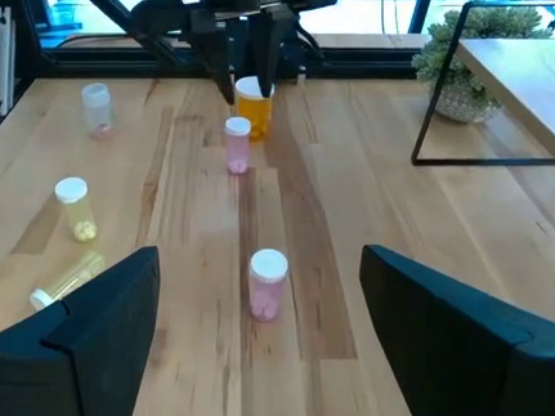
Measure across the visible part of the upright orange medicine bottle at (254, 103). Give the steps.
Actual span ≈ 7.7 cm
Edges: (254, 76), (254, 141)
Span in pixels = 141 - 76 = 65 px
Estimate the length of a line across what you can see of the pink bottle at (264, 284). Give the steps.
Actual span ≈ 2.6 cm
Edges: (249, 284), (283, 284)
Span in pixels = 283 - 249 = 34 px
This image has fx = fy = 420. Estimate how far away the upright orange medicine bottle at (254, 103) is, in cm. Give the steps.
Depth = focal length · actual span / span in pixels = 420 · 7.7 / 65 = 49.8 cm
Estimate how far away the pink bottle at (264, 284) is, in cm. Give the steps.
Depth = focal length · actual span / span in pixels = 420 · 2.6 / 34 = 32.1 cm
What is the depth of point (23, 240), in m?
0.398
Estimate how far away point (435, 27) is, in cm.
52.7
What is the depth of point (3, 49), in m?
0.576
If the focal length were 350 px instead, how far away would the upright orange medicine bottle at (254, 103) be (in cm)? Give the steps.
Depth = focal length · actual span / span in pixels = 350 · 7.7 / 65 = 41.5 cm
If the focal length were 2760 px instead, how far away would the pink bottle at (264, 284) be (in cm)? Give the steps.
Depth = focal length · actual span / span in pixels = 2760 · 2.6 / 34 = 211.1 cm
